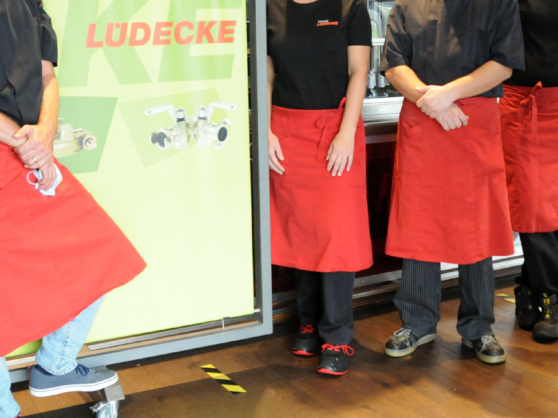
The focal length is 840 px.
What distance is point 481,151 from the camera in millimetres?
2795

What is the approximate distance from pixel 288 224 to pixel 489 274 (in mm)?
733

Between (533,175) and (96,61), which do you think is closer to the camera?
(96,61)

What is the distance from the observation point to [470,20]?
2663mm

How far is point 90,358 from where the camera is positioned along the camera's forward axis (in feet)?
8.54

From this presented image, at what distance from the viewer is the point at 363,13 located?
8.95ft

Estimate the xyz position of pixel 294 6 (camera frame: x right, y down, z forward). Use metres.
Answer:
(0.05, -0.66, 2.73)

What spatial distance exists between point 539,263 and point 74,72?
72.1 inches

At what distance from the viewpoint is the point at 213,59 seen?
258 centimetres

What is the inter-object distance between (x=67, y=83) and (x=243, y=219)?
0.69 meters

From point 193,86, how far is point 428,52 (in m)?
0.78

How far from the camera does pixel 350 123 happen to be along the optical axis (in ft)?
8.97

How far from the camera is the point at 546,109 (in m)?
3.01

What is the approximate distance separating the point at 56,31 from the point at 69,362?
93 cm

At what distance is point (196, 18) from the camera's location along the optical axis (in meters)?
2.54

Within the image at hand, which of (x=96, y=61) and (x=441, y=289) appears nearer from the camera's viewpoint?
(x=96, y=61)

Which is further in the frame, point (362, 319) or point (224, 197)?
point (362, 319)

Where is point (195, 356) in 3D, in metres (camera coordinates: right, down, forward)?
(-0.30, 0.53, 3.09)

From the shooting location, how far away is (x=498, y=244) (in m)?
2.88

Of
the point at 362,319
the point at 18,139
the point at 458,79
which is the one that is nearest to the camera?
the point at 18,139

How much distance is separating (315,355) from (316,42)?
1121 mm

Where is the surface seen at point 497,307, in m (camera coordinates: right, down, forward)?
(0.92, 0.42, 3.49)

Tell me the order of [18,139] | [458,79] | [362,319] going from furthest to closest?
1. [362,319]
2. [458,79]
3. [18,139]
